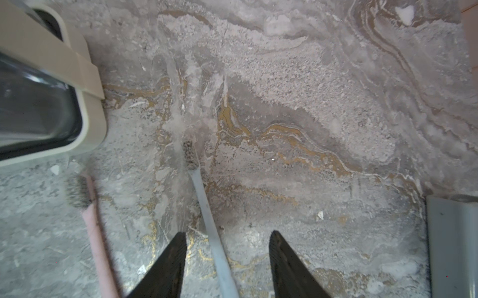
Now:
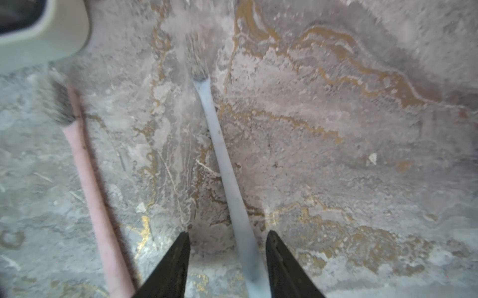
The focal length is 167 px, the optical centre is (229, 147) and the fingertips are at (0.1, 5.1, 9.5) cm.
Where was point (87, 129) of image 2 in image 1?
[98, 207]
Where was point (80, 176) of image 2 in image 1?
[92, 249]
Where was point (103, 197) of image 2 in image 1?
[110, 263]
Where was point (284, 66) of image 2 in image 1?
[254, 152]
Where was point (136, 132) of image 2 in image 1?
[140, 207]
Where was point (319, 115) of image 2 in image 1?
[280, 186]
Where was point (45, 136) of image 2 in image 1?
[62, 215]
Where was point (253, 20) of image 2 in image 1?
[230, 121]
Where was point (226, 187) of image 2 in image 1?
[212, 246]
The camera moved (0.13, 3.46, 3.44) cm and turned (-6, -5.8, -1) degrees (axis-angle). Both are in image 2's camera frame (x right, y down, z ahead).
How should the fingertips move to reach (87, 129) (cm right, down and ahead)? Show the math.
In image 1: (98, 207)
Lens distortion: small, but non-square pixels can throw off triangulation
Depth ≈ 9.4 cm
Right of the camera = (x − centre x) × depth ÷ focal length = (87 − 229) × 9.4 ÷ 167 = -8.0 cm
Down from the camera = (y − centre y) × depth ÷ focal length = (129 − 147) × 9.4 ÷ 167 = -1.0 cm
From the fingertips = (right, down, depth) − fingertips = (-8.0, -1.0, 9.4) − (0.1, 5.1, 9.5) = (-8.1, -6.1, -0.1) cm
Is that point where the fingertips would close? no
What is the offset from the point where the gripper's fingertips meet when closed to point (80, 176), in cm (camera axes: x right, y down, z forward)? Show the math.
In image 1: (92, 249)
Lens distortion: small
Corrected for the turn = (92, 249) rotated by (6, 5.8, 1) degrees = (123, 218)
Shift in x = 123 − 80 = 43 px
Pixels from centre = 123 − 229 = -106 px
Depth = (focal length × move right − pixels from centre × move ahead) ÷ shift = (167 × 0.13 − (-106) × 3.44) ÷ 43 = (21.71 − (-364.64)) ÷ 43 = 386.35 ÷ 43 = 9.0 cm
Right of the camera = (x − centre x) × depth ÷ focal length = (80 − 229) × 9.0 ÷ 167 = -8.0 cm
Down from the camera = (y − centre y) × depth ÷ focal length = (176 − 147) × 9.0 ÷ 167 = 1.6 cm
From the fingertips = (right, down, depth) − fingertips = (-8.0, 1.6, 9.0) − (0.1, 5.1, 9.5) = (-8.1, -3.5, -0.5) cm
Is that point where the fingertips would close? no
